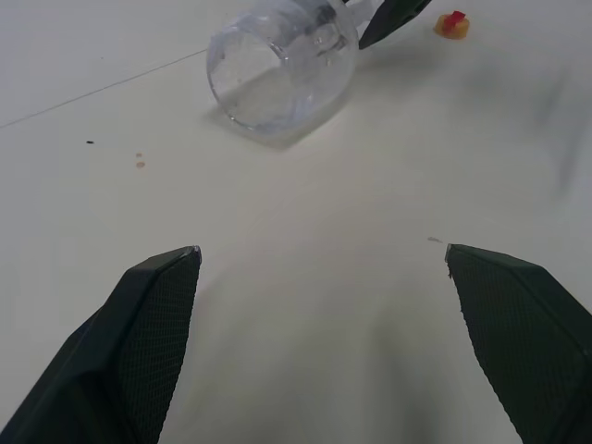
Query: what's the real distance the small orange cap near <451, 24> to the point at <574, 328>
Answer in mm.
Result: 333 mm
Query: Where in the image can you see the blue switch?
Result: I don't see a blue switch.
Query: What's the camera depth reading for the point at <119, 75>, in mm?
Result: 248 mm
